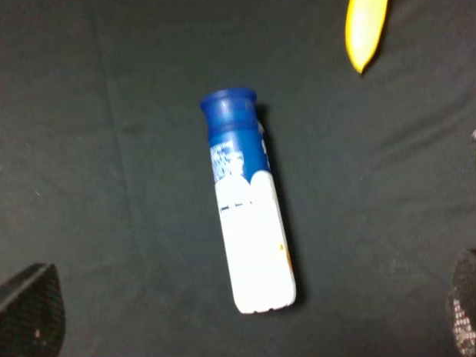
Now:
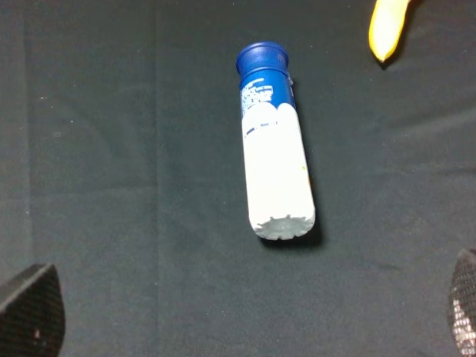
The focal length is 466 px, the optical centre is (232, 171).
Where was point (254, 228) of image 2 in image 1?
[240, 310]
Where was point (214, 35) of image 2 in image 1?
[168, 50]
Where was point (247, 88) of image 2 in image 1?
[216, 151]
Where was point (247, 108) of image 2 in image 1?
[218, 178]
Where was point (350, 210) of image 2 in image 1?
[330, 262]
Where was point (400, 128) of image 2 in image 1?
[379, 154]
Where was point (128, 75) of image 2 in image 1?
[81, 124]
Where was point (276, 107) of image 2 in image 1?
[249, 180]
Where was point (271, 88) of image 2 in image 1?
[241, 155]
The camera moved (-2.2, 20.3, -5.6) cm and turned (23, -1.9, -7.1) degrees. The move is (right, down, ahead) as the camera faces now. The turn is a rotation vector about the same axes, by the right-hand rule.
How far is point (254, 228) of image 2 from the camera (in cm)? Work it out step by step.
Match in image 1: (240, 310)
Lens distortion: small
Corrected for the turn = (240, 310) rotated by (-23, 1.9, 7.1) degrees = (224, 557)
Shift in y = 557 - 228 = 329 px
Pixels from centre = 557 - 171 = 386 px
Depth = (focal length * move down - pixels from centre * move ahead) / shift = (466 * 20.3 - 386 * (-5.6)) / 329 = (9459.8 - (-2161.6)) / 329 = 11621.4 / 329 = 35.3 cm
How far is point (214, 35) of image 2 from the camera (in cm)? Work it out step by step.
Match in image 1: (168, 50)
Lens distortion: small
Corrected for the turn = (168, 50) rotated by (-23, 1.9, 7.1) degrees = (189, 234)
Shift in y = 234 - 35 = 199 px
Pixels from centre = 234 - 171 = 63 px
Depth = (focal length * move down - pixels from centre * move ahead) / shift = (466 * 20.3 - 63 * (-5.6)) / 199 = (9459.8 - (-352.8)) / 199 = 9812.6 / 199 = 49.3 cm
